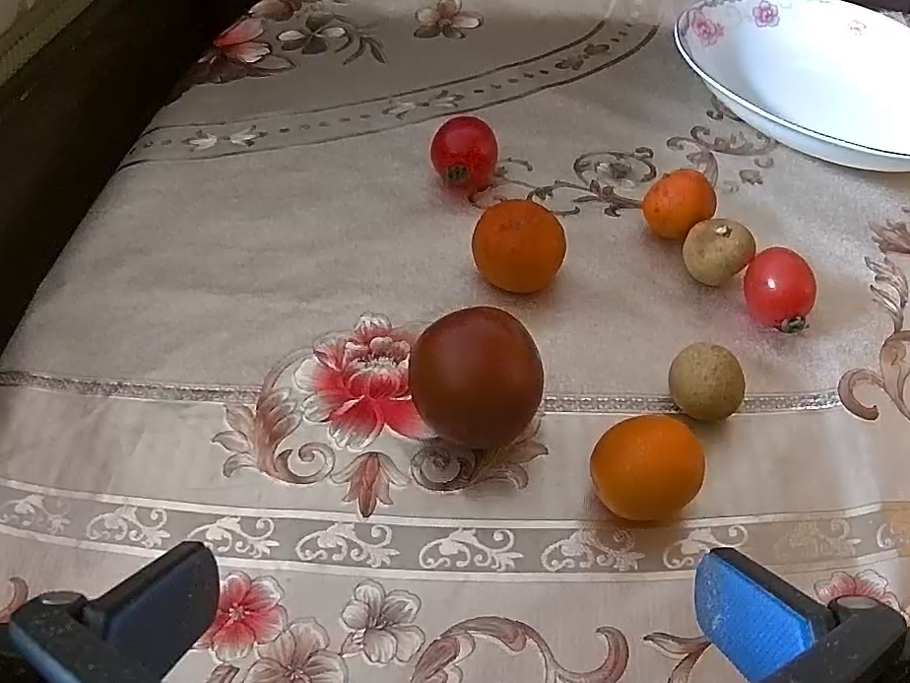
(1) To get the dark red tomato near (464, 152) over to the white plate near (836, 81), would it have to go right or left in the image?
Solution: right
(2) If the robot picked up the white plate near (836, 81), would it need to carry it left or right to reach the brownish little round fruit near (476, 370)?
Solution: left
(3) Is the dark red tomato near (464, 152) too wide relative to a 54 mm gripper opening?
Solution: No
